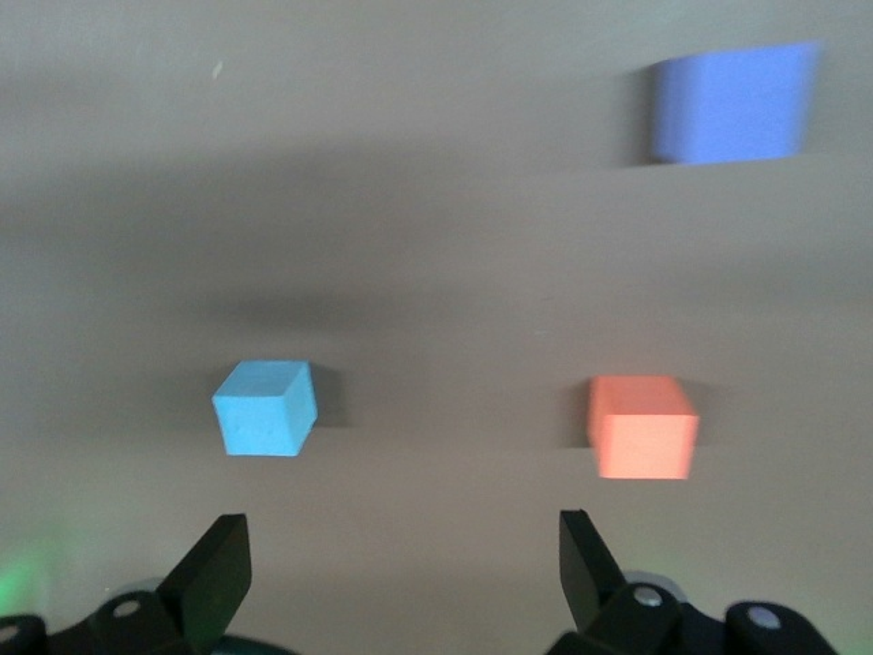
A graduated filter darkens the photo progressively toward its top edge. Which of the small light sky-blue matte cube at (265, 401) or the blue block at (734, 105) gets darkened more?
The blue block.

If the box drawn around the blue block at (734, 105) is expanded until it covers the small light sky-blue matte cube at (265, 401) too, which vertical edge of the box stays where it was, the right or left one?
Right.

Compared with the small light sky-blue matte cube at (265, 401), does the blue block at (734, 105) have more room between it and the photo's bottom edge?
Yes.

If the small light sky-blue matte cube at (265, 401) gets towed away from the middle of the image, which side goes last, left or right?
Right.

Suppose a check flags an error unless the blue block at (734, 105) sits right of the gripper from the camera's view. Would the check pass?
Yes.

